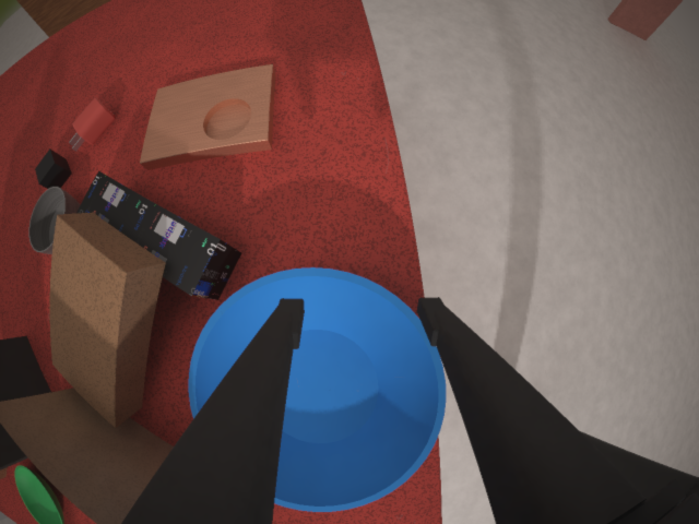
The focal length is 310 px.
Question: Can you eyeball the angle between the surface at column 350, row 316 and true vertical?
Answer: 46 deg.

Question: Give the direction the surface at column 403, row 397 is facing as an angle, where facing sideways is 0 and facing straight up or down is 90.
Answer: 46 deg.

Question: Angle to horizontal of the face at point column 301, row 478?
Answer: 47 deg.

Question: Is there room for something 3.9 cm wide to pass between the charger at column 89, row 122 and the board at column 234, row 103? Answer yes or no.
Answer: Yes.

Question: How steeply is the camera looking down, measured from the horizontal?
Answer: 80 deg.

